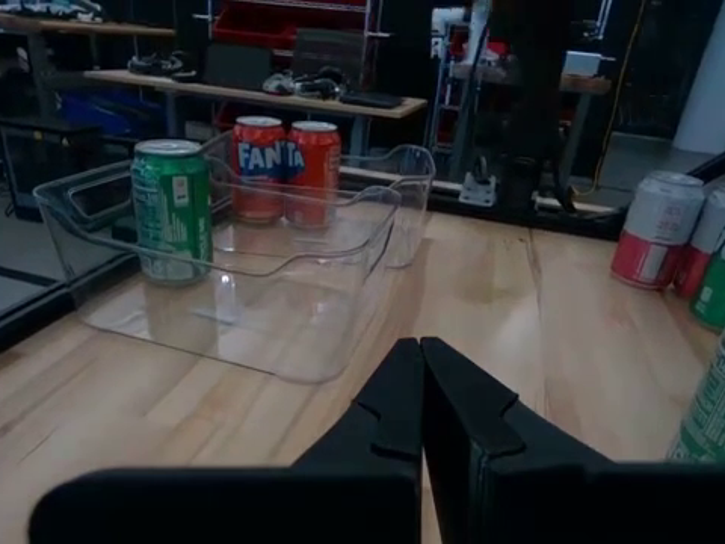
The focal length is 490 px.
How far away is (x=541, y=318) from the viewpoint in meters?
0.472

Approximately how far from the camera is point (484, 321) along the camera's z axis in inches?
17.97

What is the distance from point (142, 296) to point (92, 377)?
0.370 feet

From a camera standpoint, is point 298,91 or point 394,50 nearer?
point 298,91

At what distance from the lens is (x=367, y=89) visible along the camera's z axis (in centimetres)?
343.8

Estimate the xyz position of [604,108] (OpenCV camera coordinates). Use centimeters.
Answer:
(188.4, -127.2, 376.4)

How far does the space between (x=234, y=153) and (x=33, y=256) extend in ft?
8.316

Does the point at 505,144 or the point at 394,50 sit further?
the point at 394,50

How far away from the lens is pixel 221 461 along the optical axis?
0.930 feet

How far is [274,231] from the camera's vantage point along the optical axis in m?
0.610

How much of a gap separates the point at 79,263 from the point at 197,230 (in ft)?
0.321

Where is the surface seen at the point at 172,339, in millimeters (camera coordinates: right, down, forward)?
(-150, 53, 389)

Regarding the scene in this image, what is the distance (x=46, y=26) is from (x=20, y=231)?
4.242 ft

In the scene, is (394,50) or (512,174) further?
(394,50)

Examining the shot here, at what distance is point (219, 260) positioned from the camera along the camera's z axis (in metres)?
0.521

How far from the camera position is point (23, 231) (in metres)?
2.852

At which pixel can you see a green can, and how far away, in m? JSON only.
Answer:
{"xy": [169, 204], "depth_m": 0.418}

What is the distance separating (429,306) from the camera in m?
0.476
